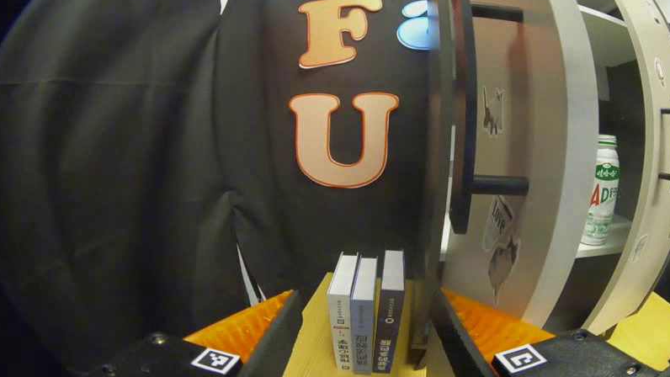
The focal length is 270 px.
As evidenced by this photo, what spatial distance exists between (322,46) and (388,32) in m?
0.208

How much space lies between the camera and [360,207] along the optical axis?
806 millimetres

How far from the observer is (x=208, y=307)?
2.419 ft

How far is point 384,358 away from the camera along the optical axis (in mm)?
402

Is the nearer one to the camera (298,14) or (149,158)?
(149,158)

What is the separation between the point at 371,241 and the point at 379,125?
404 millimetres

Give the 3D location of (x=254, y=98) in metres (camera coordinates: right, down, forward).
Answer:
(-0.272, -0.326, 0.812)

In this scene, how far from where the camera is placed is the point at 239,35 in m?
0.770

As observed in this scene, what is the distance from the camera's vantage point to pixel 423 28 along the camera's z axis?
0.633m

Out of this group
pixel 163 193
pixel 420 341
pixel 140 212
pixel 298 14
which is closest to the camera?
pixel 420 341

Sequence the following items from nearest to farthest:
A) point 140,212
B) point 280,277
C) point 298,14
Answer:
point 140,212 → point 298,14 → point 280,277

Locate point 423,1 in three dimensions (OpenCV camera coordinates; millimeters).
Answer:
(258, -670, 617)

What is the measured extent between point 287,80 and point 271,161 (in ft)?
1.002

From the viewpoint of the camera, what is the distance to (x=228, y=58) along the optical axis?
2.566 feet

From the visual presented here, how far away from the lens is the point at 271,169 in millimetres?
878

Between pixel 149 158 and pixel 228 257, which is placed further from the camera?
pixel 228 257

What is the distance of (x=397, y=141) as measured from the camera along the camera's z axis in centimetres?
72.5

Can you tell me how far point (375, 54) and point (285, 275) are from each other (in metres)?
0.911

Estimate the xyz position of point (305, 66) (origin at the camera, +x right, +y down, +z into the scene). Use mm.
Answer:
(-100, -422, 751)

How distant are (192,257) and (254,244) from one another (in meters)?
0.263

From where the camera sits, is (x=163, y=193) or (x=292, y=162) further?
(x=292, y=162)

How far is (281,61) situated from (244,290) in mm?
930

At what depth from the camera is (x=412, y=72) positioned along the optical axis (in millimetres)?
673
